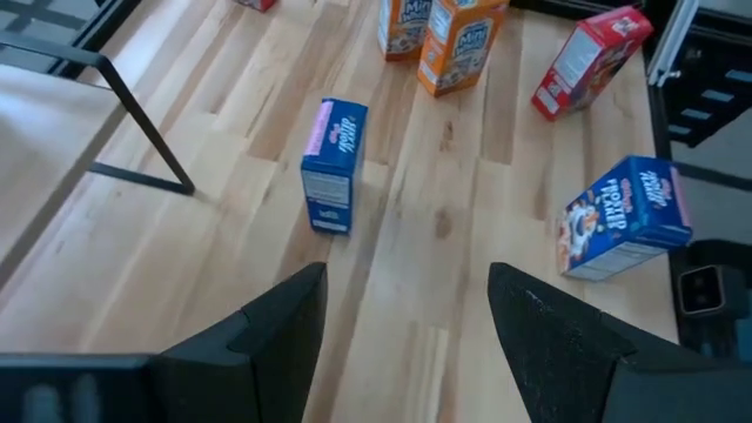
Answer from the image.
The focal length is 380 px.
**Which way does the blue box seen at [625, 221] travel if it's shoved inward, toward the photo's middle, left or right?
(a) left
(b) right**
a

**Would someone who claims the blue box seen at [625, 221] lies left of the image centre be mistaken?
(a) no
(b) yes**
b

